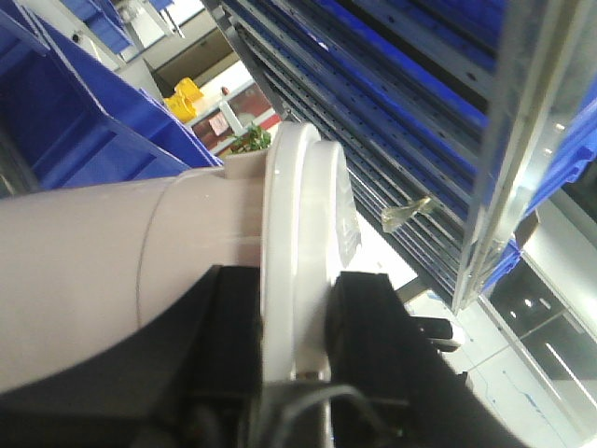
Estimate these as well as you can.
Prompt: What distance is the white bin at (85, 271) from the camera at?
Response: About 0.139 m

Prompt: Which lies at the greater depth: pixel (286, 393) or pixel (257, 14)?
Response: Pixel (257, 14)

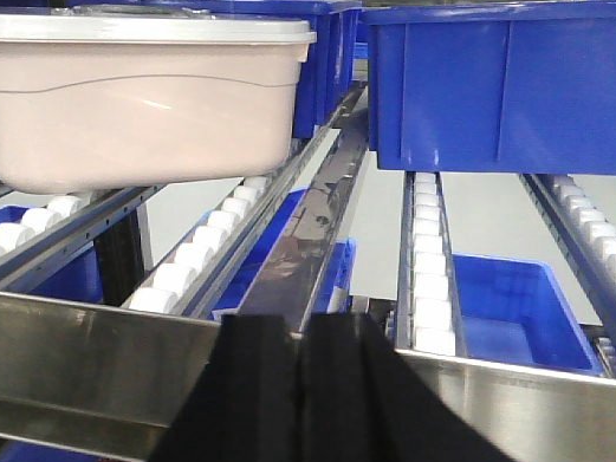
Prompt: What distance is the rail at (57, 357) from the camera at?
Response: About 0.315 m

Prompt: Which lies at the greater depth: pixel (572, 131) or the bin at (140, 96)?
Response: Pixel (572, 131)

